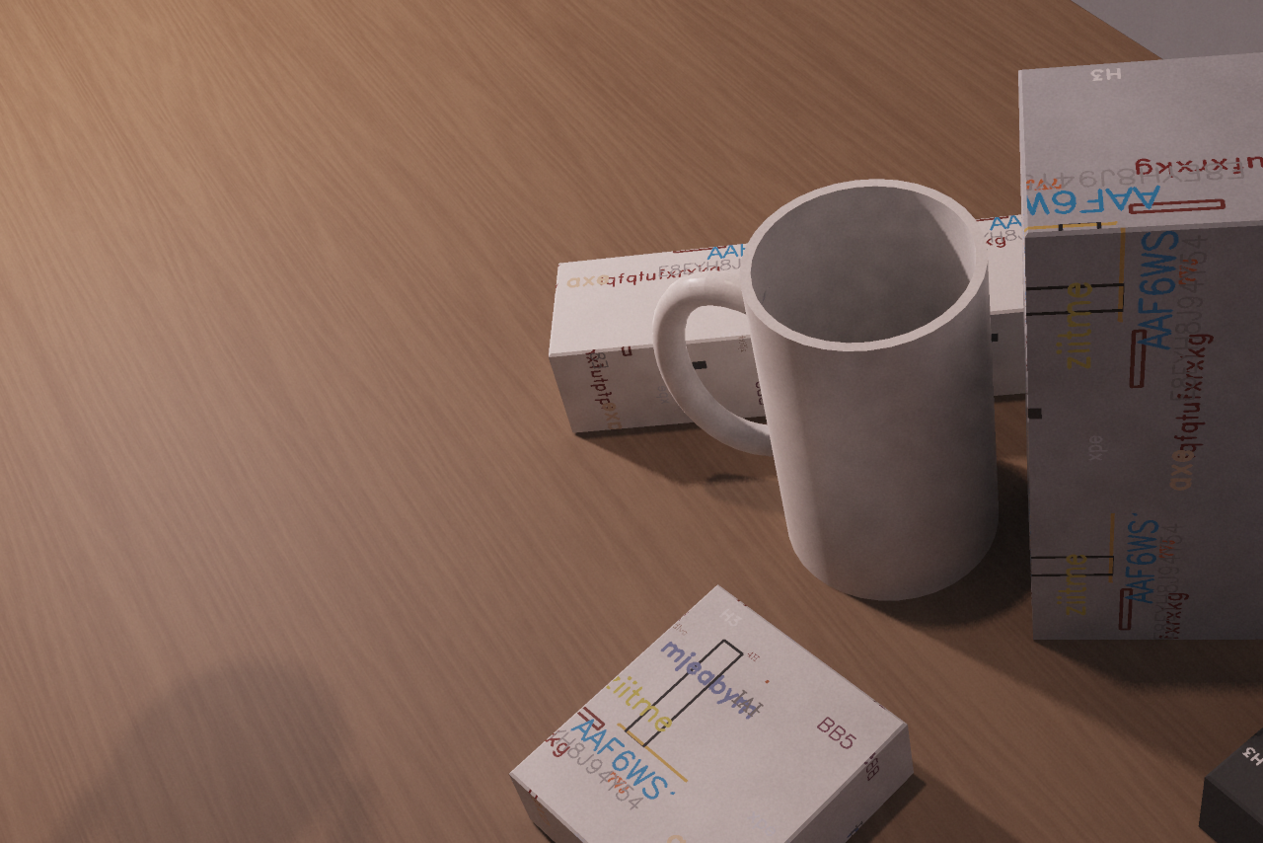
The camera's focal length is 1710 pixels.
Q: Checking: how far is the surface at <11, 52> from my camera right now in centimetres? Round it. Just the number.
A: 82
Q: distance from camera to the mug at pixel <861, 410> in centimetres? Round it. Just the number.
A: 45
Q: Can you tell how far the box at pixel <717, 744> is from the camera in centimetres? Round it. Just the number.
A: 46
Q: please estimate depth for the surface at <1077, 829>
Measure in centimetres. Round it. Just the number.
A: 46
